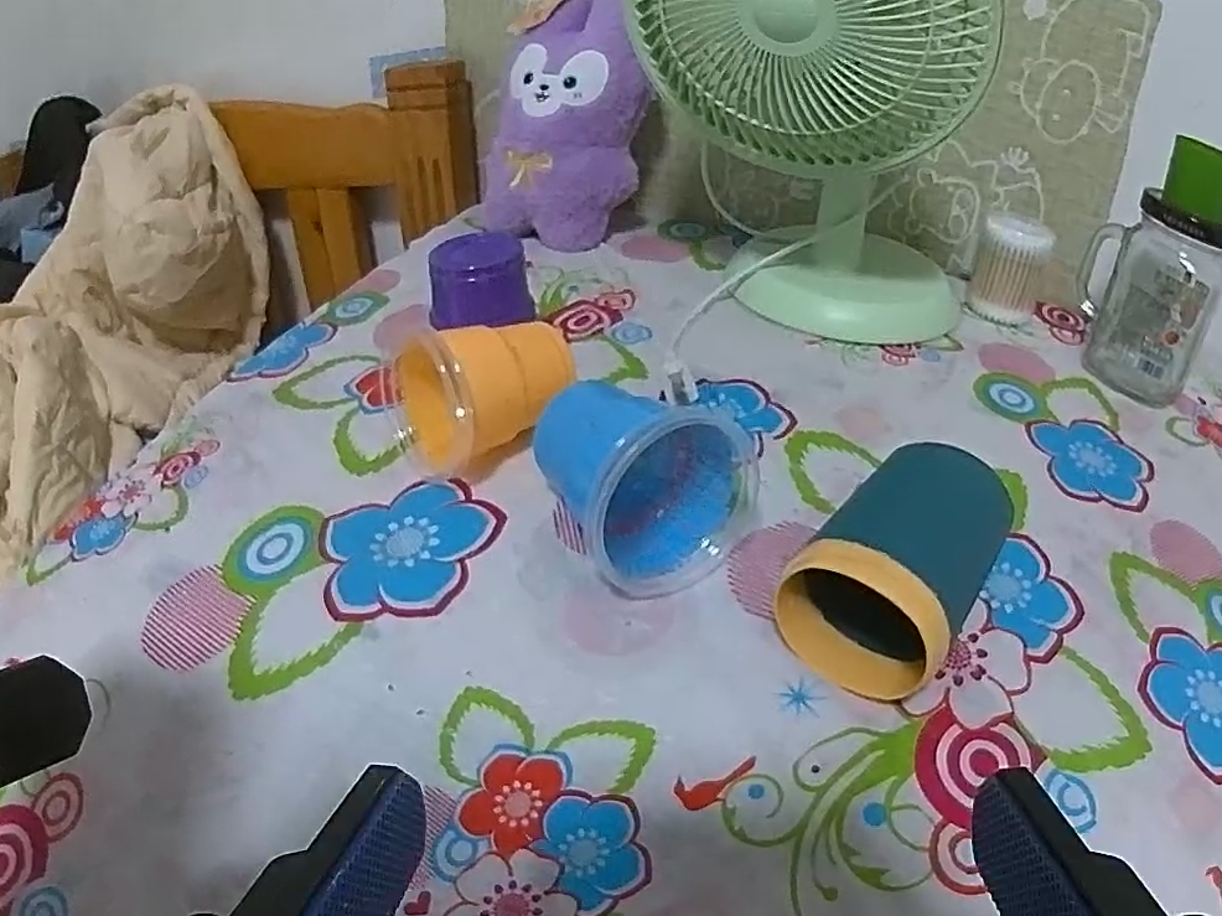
Q: Someone wants to drag the purple cup at 479,283 to the small container at 1153,311. Do they drag it right or left in the picture?
A: Right.
Q: Pretend the robot grabs the small container at 1153,311 and brings it to the blue cup at 657,485. Does the gripper carry it left or right in the frame?
A: Left.
Q: For a robot that picked up the purple plush toy at 562,171, which way would it carry it to reach the small container at 1153,311, left or right in the frame?
A: Right.
Q: Moving the purple plush toy at 562,171 toward the blue cup at 657,485: up or down, as seen in the picture?
A: Down.
Q: Is the blue cup at 657,485 wider than 200 millimetres across?
A: Nope.
Q: Would a robot that picked up the blue cup at 657,485 and carried it to the purple plush toy at 562,171 need to move it farther from the camera or closer to the camera?
A: Farther.
